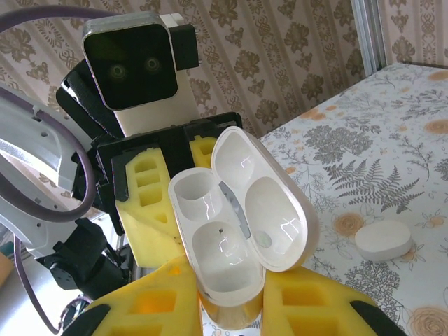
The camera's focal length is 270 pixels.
How far does the white pebble-shaped plastic charging case at <248, 222> lie from the point of view of this shot?
approximately 3.2 inches

Could a parallel gripper set to 4 inches close around the white pebble-shaped plastic charging case at <248, 222>?
yes

How far off is the floral cloth at <366, 154> from whoever took this picture?
approximately 18.4 inches

